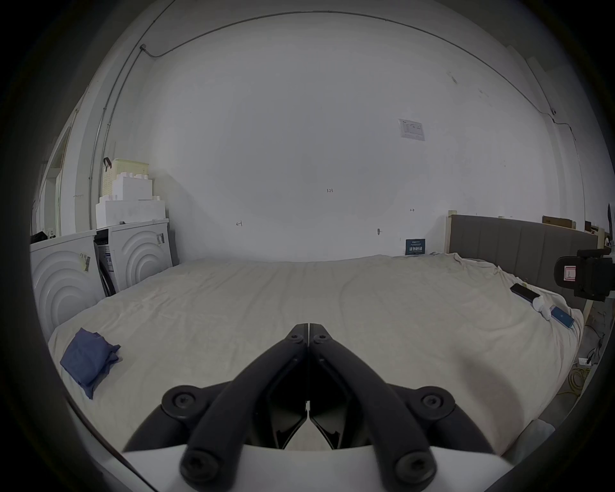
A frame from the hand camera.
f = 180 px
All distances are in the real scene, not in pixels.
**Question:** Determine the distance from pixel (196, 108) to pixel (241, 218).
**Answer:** 1113 millimetres

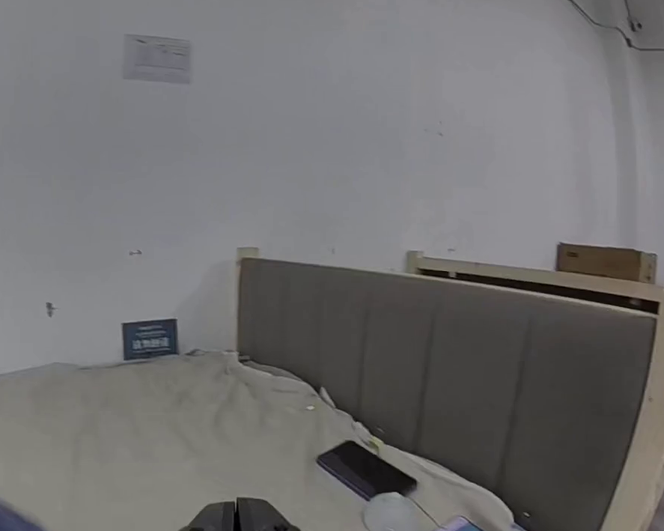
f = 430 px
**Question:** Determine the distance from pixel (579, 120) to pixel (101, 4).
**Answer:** 3227 millimetres

